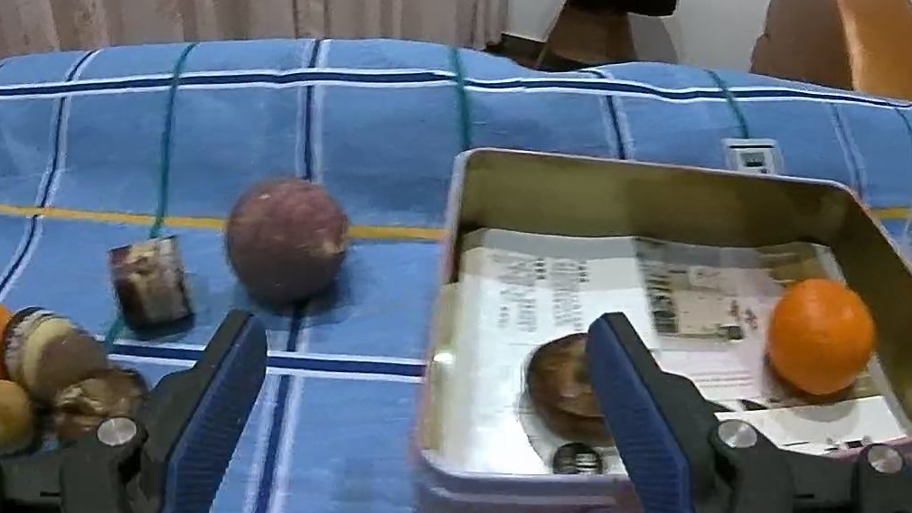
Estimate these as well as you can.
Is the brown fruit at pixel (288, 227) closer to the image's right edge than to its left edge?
no
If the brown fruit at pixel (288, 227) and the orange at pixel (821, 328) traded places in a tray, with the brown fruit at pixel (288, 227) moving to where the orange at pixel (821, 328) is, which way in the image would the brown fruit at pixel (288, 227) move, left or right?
right
